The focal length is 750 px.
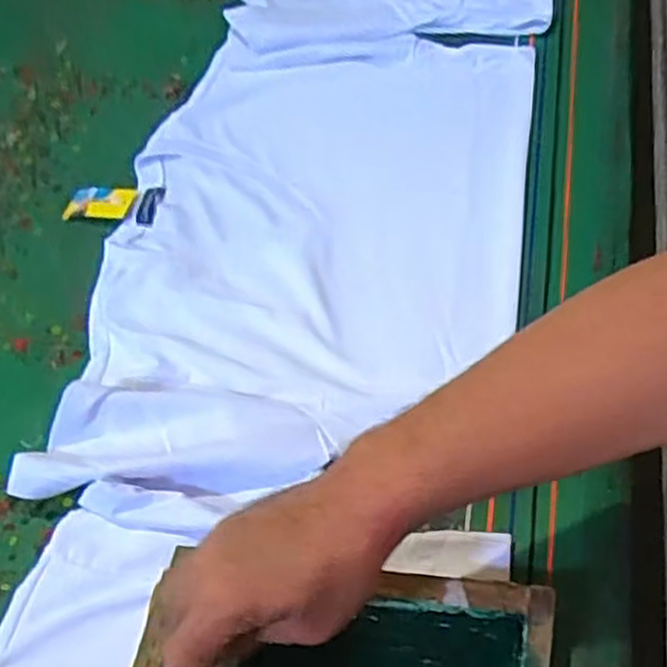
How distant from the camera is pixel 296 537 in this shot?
0.380 meters

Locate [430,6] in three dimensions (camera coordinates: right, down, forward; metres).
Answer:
(0.116, -0.338, 0.899)

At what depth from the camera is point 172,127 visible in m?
0.845

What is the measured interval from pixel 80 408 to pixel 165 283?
14.8 centimetres

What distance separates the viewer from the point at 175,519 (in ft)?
1.836

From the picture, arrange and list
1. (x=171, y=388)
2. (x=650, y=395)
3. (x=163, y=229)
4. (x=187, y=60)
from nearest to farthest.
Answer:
1. (x=650, y=395)
2. (x=171, y=388)
3. (x=163, y=229)
4. (x=187, y=60)

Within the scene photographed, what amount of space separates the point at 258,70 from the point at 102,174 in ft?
0.638

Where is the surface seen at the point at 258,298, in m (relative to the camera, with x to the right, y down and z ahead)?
(-0.059, -0.022, 0.698)

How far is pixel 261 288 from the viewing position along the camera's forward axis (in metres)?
0.705

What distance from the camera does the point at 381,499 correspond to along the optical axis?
37.9 centimetres

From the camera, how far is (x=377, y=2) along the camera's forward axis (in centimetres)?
91.5

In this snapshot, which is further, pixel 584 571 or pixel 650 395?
pixel 584 571

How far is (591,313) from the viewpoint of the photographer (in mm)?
388

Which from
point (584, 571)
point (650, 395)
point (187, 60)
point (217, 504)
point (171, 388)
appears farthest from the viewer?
point (187, 60)

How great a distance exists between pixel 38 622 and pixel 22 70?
641mm

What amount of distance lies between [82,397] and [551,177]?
625 mm

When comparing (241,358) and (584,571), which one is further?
(241,358)

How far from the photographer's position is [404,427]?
1.316ft

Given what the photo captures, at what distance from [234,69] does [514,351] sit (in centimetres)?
57.8

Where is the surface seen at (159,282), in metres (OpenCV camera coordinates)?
(-0.142, -0.033, 0.709)

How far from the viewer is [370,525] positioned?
1.240 ft

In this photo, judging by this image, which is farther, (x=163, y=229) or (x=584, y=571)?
(x=163, y=229)

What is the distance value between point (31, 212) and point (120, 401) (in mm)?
289
